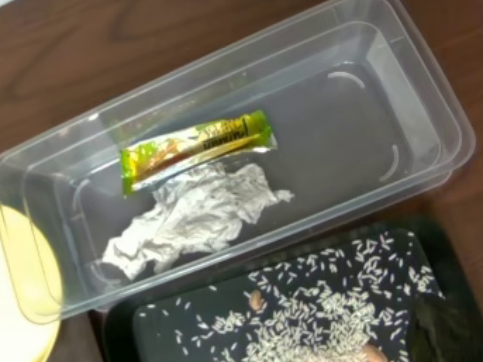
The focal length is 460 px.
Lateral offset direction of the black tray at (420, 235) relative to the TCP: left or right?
Right for the black tray at (420, 235).

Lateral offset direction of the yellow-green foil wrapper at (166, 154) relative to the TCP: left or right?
Left for the yellow-green foil wrapper at (166, 154).

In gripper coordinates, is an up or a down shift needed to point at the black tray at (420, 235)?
To aim directly at the black tray at (420, 235), the end effector must shift, in its own frame, down.

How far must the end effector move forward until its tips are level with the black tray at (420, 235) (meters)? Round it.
0.23 meters forward.

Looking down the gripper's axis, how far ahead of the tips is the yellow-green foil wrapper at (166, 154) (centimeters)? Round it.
29 centimeters or so.

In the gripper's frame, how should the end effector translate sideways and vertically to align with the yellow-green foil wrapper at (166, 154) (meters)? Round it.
It's 0.01 meters left and 0.09 meters down in the gripper's frame.

